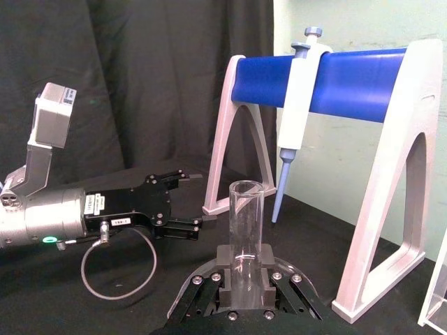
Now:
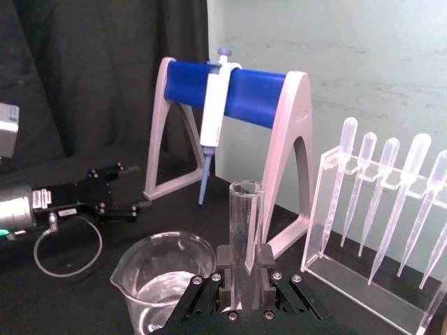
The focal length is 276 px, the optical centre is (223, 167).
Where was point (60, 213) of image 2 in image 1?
[113, 222]
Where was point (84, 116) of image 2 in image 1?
[145, 128]
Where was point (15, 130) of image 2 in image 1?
[69, 114]
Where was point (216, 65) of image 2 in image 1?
[303, 47]
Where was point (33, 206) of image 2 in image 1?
[85, 211]
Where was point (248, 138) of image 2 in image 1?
[315, 155]
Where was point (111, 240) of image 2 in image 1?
[166, 259]
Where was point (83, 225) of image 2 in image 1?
[137, 239]
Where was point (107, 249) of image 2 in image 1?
[162, 270]
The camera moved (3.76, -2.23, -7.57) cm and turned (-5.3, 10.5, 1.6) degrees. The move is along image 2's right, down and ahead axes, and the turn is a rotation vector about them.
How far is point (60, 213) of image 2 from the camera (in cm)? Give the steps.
In image 1: (113, 222)
Lens distortion: small
Corrected for the turn = (113, 222) rotated by (5.3, -10.5, -1.6) degrees = (53, 204)
Disparity in y = 204 - 213 = -9 px, too small to triangulate
Estimated depth ~ 36.5 cm
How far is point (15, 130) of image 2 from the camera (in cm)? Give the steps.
In image 1: (69, 114)
Lens distortion: small
Corrected for the turn = (69, 114) rotated by (5.3, -10.5, -1.6) degrees = (-13, 83)
Disparity in y = 83 - 130 = -47 px
Pixels from centre = 83 - 167 = -84 px
Depth = (focal length * move down - pixels from centre * move ahead) / disparity = (276 * (-2.23) - (-84) * (-7.57)) / (-47) = (-615.48 - 635.88) / (-47) = -1251.36 / (-47) = 26.6 cm
